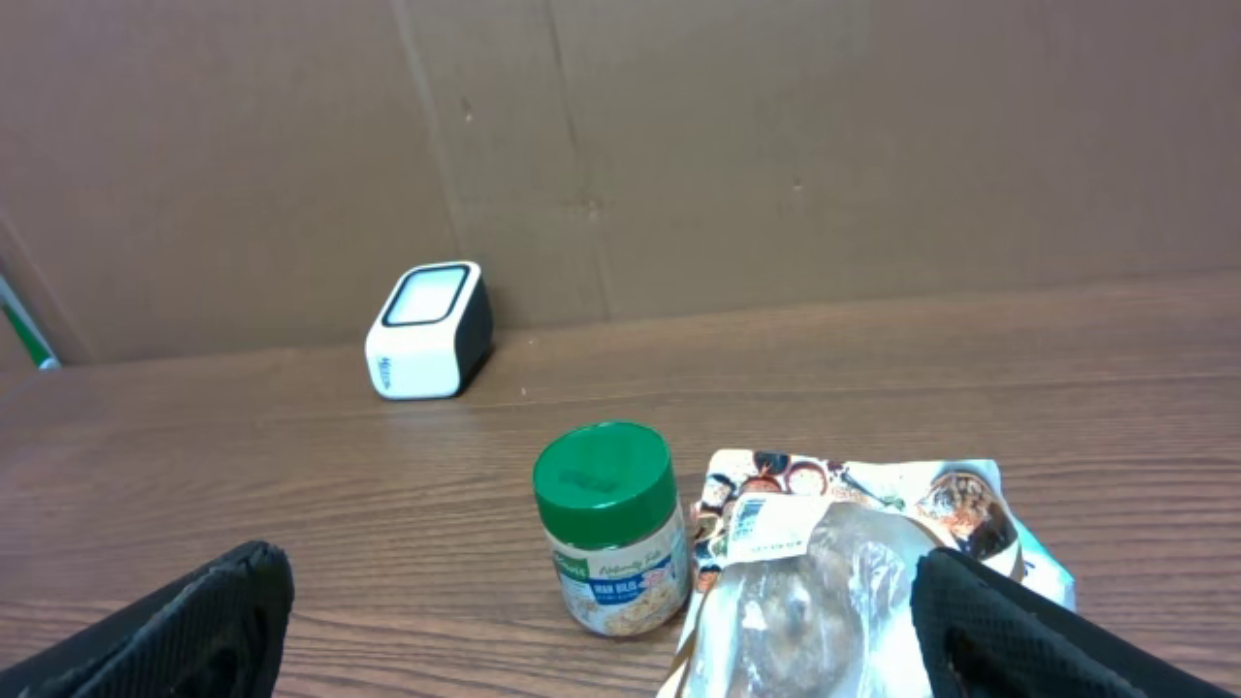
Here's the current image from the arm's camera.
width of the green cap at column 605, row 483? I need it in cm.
About 6.0 centimeters.
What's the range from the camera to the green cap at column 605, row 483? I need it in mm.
About 278 millimeters.
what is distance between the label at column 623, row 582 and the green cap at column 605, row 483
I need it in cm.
About 4.7 centimeters.
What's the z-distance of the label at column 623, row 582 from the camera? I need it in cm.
About 28.3 centimeters.
